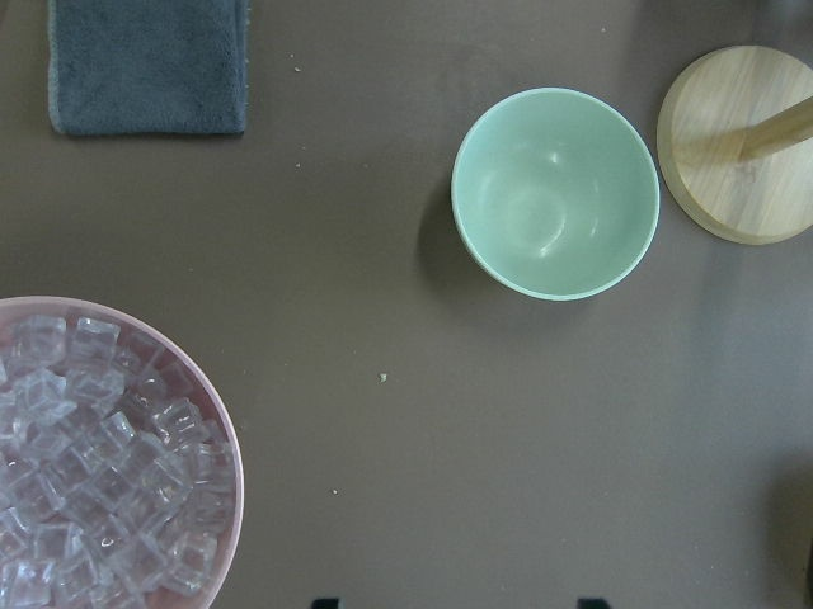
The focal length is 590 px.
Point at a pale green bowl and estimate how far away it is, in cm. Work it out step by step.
Pixel: (557, 193)
Opposite edges: (555, 89), (555, 300)
Apparent span = 300 - 89 = 211 px
Physical span ~ 13.3 cm
Distance from the camera = focal length * physical span / apparent span = 590 * 13.3 / 211 = 37.2 cm
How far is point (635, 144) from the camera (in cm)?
37.6
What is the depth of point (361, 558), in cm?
39.2
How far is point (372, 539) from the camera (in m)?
0.39
